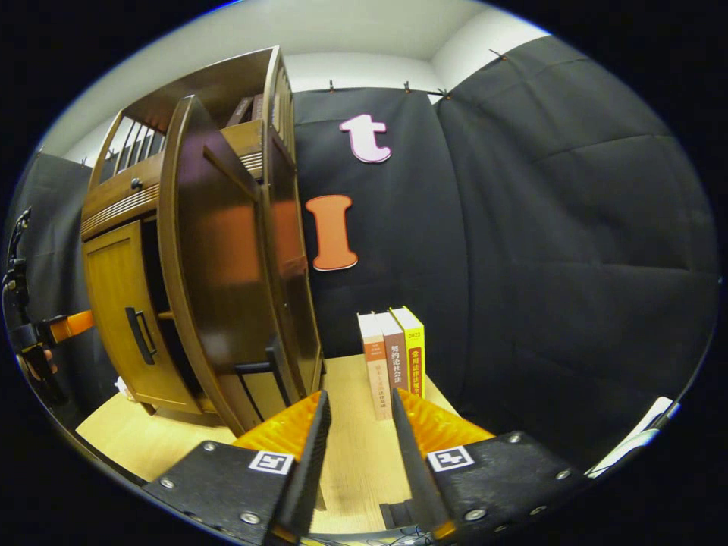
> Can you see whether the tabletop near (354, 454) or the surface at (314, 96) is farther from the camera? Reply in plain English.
Out of the tabletop near (354, 454) and the surface at (314, 96), the one further from the camera is the surface at (314, 96).
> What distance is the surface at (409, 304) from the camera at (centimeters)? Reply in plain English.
From where the picture was taken, the surface at (409, 304) is about 103.3 centimeters away.
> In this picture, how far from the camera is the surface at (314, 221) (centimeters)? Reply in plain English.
Seen from the camera, the surface at (314, 221) lies at a depth of 92.9 centimeters.
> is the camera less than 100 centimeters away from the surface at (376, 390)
yes
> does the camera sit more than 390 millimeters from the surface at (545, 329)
yes
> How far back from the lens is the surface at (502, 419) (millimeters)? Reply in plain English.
The surface at (502, 419) is at a depth of 807 millimeters.
